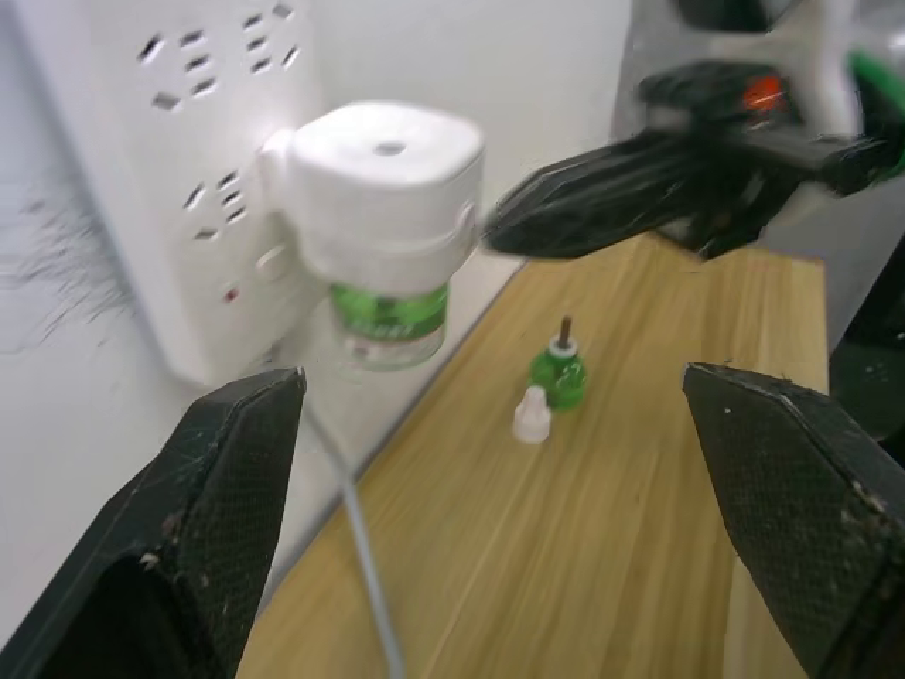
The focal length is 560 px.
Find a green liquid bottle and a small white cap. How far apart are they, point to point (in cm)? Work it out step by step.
Green liquid bottle: at (557, 371), depth ≈ 39.4 cm
Small white cap: at (532, 413), depth ≈ 37.1 cm
Difference in the image plane ≈ 3.4 cm
Depth difference = 39.4 - 37.1 = 2.3 cm
Distance = sqrt(difference in the image plane^2 + depth difference^2) = sqrt(3.4^2 + 2.3^2) = 4.1 cm
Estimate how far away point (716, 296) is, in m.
0.54
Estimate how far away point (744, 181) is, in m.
0.18
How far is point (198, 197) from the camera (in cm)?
16.5
